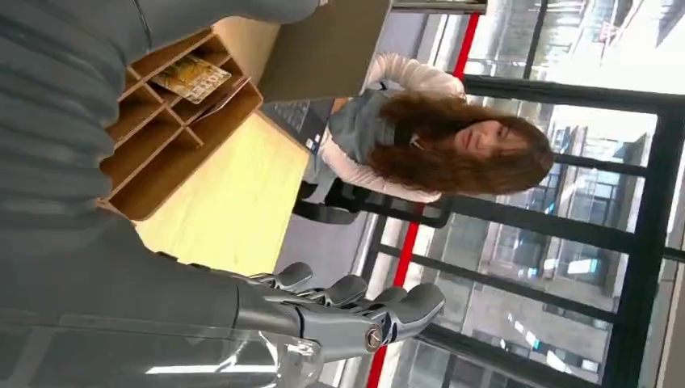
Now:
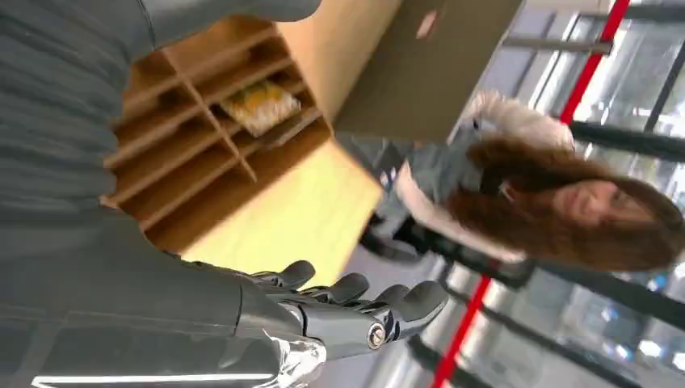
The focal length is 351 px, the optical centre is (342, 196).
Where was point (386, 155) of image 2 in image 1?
[308, 121]
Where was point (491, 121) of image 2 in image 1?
[396, 80]
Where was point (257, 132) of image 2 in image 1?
[196, 99]
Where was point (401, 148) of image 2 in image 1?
[320, 113]
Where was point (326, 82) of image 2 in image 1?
[246, 51]
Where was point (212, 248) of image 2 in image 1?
[163, 224]
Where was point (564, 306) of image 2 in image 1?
[482, 242]
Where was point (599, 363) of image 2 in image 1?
[515, 282]
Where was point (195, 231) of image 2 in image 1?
[156, 194]
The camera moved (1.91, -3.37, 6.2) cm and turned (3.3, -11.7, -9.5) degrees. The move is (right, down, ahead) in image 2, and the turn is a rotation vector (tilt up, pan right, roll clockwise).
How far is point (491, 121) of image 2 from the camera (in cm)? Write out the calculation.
In image 1: (396, 80)
Lens distortion: small
With the camera's turn undone = (396, 80) rotated by (-3.3, 11.7, 9.5) degrees = (489, 113)
Shift in y = 113 − 121 = -8 px, too small to triangulate
Depth by eye ≈ 95.8 cm
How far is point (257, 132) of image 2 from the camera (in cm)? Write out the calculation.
In image 1: (196, 99)
Lens distortion: small
With the camera's turn undone = (196, 99) rotated by (-3.3, 11.7, 9.5) degrees = (290, 110)
Shift in x = 290 − 257 = 33 px
Pixels from centre = 290 − 342 = -52 px
Depth = (focal length × move right − pixels from centre × move ahead) / shift = (351 × 1.91 − (-52) × 6.2) / 33 = (670.41 − (-322.4)) / 33 = 992.81 / 33 = 30.1 cm
